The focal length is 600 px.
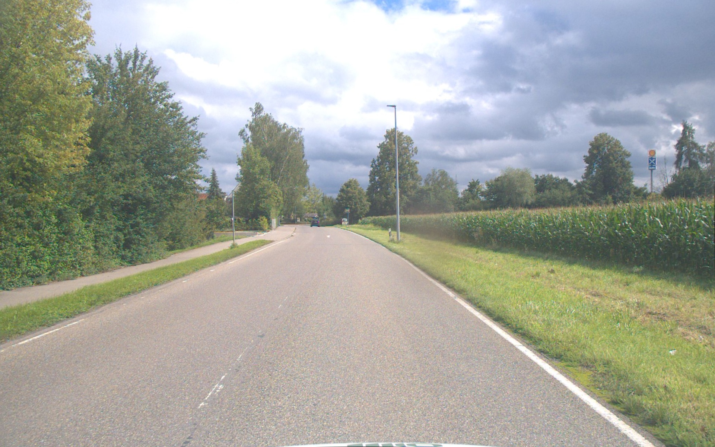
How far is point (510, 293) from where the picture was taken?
428 inches

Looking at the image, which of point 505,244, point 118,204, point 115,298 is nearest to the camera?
point 115,298

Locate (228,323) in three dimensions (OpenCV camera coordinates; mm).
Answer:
(-1981, 1441, 8814)

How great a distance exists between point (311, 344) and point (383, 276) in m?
8.58

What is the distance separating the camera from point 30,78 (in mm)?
16655

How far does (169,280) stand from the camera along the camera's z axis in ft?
50.1

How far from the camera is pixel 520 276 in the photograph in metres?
15.1

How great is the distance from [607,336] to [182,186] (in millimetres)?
25620

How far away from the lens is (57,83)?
17.0m

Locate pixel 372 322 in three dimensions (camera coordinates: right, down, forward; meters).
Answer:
(0.14, 1.42, 8.73)

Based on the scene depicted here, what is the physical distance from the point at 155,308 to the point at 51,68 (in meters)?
9.52

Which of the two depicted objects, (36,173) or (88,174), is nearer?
(36,173)

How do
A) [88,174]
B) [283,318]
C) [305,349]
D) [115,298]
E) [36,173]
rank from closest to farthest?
[305,349] < [283,318] < [115,298] < [36,173] < [88,174]

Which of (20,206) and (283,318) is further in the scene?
(20,206)

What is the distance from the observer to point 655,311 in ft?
31.9

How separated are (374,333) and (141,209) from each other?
22.1 meters

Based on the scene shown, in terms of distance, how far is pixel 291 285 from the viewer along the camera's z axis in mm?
13592

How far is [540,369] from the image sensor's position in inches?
240

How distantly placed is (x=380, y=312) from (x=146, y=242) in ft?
69.7

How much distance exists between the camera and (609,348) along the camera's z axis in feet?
22.1

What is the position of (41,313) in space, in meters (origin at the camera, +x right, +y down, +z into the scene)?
(-5.10, 1.42, 9.53)

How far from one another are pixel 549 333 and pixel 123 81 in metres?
24.8
